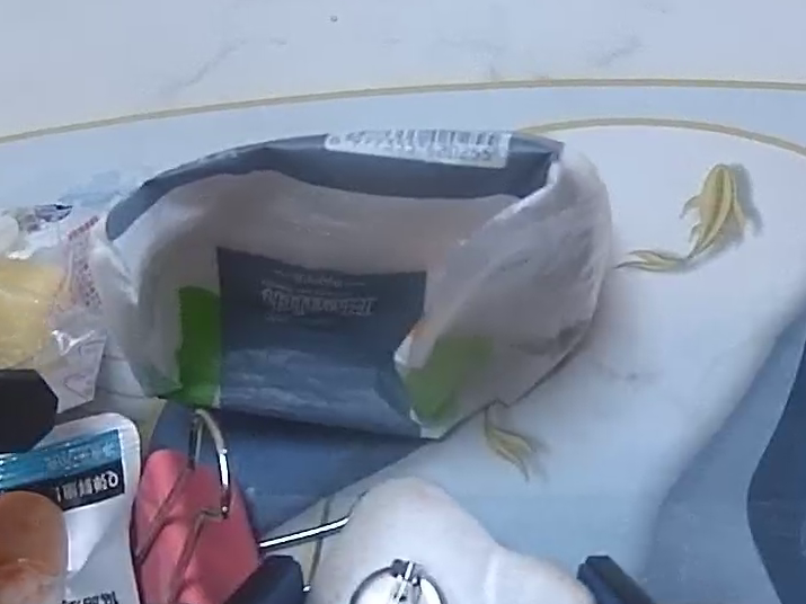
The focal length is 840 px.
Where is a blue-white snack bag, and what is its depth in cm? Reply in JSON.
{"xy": [403, 283], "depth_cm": 16.8}
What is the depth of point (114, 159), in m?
0.271
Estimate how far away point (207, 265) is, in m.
0.163
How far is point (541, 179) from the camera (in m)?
0.144
